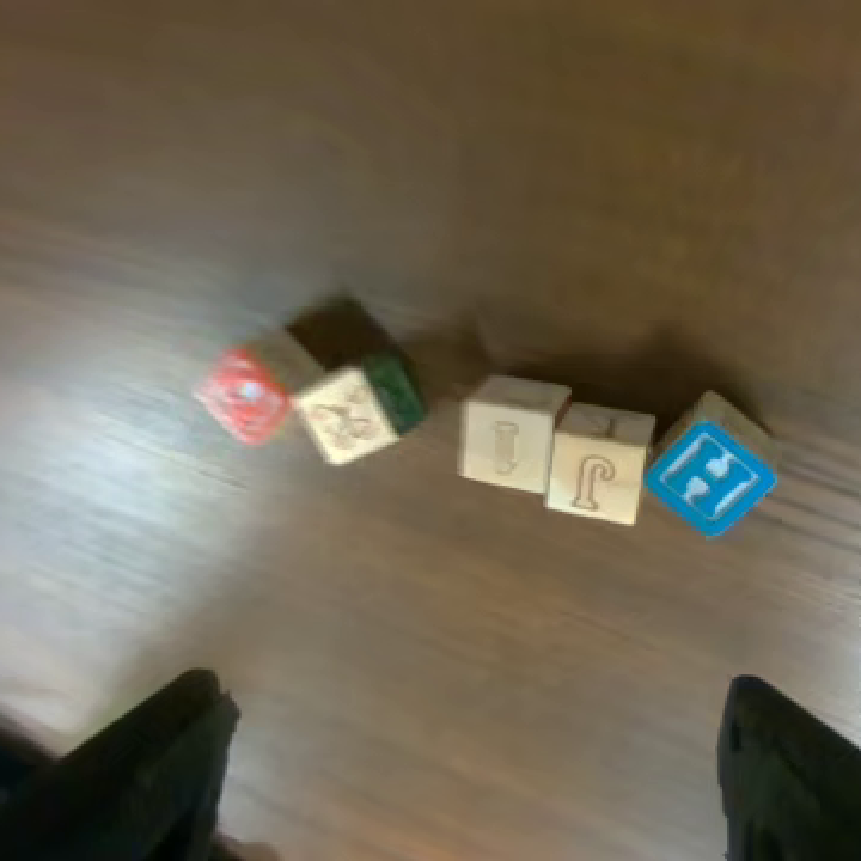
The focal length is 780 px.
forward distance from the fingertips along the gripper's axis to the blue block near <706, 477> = 14 cm.
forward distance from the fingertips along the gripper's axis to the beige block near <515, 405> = 16 cm.
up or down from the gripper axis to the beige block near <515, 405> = Down.
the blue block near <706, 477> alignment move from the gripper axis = Right 7 cm and down 4 cm.
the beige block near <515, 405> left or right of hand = Right.
